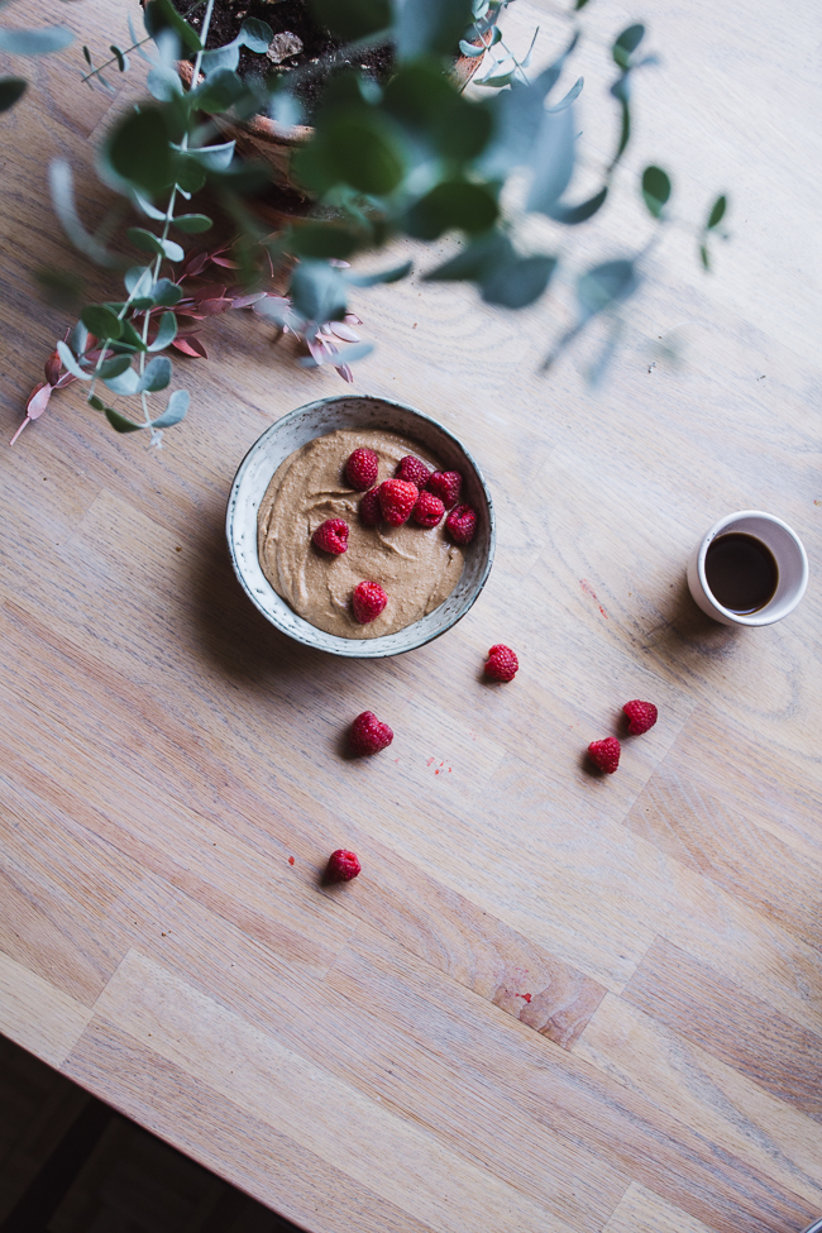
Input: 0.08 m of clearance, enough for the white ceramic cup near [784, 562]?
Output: Yes.
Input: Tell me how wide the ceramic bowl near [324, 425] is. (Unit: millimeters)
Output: 142 mm.
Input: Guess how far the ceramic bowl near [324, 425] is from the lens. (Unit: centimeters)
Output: 61.7 cm.
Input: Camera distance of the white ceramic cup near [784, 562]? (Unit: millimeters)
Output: 631 mm.
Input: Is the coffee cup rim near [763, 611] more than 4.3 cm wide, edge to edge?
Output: Yes.
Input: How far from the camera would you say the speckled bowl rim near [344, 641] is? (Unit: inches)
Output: 24.0 in.
